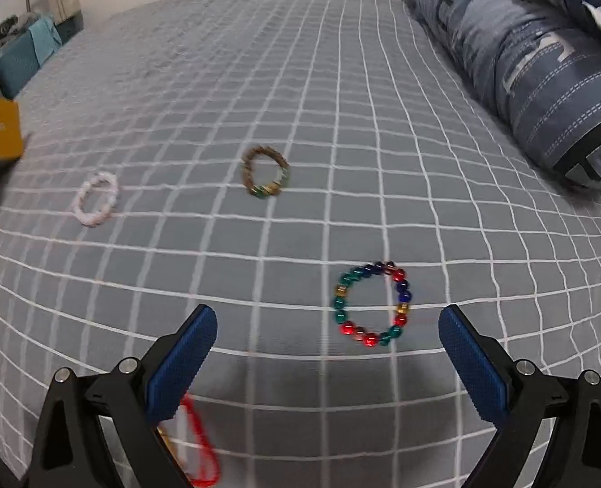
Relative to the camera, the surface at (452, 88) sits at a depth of 414 millimeters.
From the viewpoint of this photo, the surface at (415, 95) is 375 millimeters away.
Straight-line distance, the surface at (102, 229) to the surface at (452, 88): 600 millimeters.
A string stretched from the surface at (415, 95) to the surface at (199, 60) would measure 425 millimeters.
